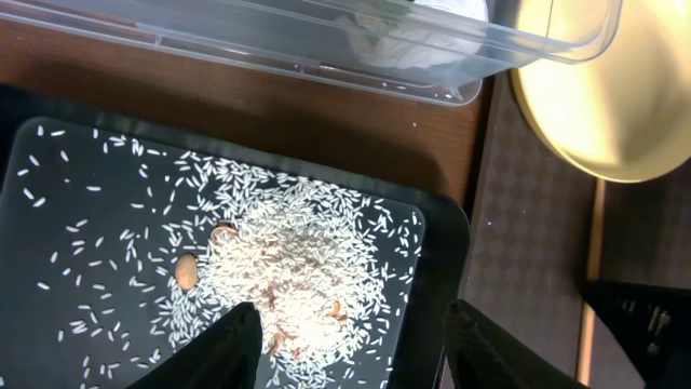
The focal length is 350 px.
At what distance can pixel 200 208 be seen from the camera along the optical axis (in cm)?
20.9

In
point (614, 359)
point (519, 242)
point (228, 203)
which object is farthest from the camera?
point (614, 359)

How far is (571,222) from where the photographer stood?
0.271 metres

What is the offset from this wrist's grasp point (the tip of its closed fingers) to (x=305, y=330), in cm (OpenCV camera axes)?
(-2.7, 5.3, 12.9)

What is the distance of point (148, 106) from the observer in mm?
200

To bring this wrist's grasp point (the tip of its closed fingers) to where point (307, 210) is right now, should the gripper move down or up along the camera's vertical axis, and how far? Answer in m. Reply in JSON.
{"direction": "up", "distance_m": 0.024}

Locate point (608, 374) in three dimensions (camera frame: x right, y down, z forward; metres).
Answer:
(0.215, 0.149, 0.287)

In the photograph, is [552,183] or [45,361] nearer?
[45,361]

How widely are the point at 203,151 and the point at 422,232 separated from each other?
151 millimetres

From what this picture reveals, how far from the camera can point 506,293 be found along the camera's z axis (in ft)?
0.856

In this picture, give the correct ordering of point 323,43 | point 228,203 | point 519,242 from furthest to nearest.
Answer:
point 519,242 → point 228,203 → point 323,43

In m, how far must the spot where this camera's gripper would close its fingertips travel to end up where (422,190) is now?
0.130

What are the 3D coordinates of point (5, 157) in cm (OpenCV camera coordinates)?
(-18.3, -2.0, 18.5)

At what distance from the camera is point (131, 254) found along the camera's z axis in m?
0.202

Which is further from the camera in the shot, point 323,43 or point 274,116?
point 274,116

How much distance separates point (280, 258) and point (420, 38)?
146 millimetres

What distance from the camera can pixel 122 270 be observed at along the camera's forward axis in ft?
0.660

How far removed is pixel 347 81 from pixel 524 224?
0.166 m

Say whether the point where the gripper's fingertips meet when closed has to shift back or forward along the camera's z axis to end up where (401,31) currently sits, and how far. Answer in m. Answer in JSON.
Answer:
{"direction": "forward", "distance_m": 0.054}

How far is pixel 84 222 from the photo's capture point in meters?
0.195

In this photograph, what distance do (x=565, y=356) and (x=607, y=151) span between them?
0.165 meters

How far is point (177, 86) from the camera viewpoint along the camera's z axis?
7.97 inches

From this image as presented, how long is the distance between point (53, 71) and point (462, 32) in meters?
0.211

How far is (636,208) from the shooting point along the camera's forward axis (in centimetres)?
28.5

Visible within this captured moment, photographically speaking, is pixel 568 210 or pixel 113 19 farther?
pixel 568 210

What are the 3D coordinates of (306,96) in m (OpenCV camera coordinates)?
(-0.027, -0.062, 0.220)

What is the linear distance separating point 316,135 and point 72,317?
0.576 feet
